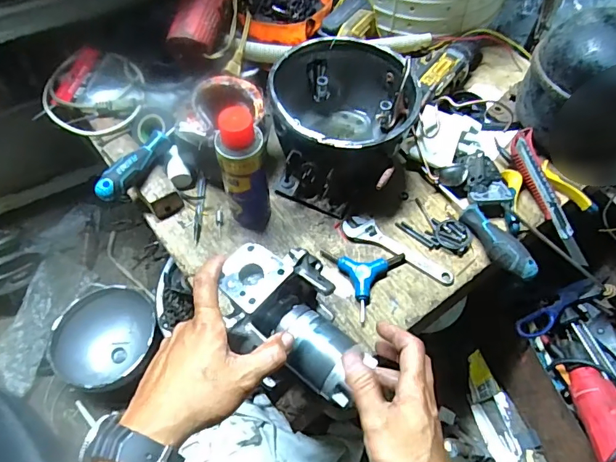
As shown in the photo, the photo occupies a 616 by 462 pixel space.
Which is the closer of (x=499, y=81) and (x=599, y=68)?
(x=599, y=68)

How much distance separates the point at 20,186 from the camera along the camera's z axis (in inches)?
35.65

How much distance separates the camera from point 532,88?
0.599 m

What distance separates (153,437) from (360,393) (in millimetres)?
158

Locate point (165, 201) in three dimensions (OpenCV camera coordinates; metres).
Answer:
(-0.180, -0.037, 0.578)

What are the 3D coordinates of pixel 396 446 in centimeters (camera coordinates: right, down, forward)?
(6.7, 16.5, 34.6)

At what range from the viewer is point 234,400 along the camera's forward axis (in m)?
0.359

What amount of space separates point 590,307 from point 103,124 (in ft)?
2.636

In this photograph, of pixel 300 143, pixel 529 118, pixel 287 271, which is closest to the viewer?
pixel 287 271

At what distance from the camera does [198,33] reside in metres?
0.592

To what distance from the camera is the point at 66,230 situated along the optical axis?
914mm

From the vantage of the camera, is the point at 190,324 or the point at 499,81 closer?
the point at 190,324

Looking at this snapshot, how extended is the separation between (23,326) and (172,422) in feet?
1.979

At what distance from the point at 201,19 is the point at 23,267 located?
56.0 cm

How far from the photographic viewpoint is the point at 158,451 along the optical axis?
0.317 m

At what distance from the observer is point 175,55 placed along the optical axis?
61.8 centimetres

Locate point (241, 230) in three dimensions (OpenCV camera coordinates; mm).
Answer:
(-85, 0, 578)

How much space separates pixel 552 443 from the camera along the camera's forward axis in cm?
70.9

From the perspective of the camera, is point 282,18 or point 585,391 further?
point 282,18

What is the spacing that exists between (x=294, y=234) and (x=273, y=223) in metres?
0.033

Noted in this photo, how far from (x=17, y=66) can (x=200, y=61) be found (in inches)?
14.75

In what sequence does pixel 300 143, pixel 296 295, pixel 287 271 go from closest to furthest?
pixel 287 271, pixel 296 295, pixel 300 143

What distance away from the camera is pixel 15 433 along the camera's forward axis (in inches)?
21.99
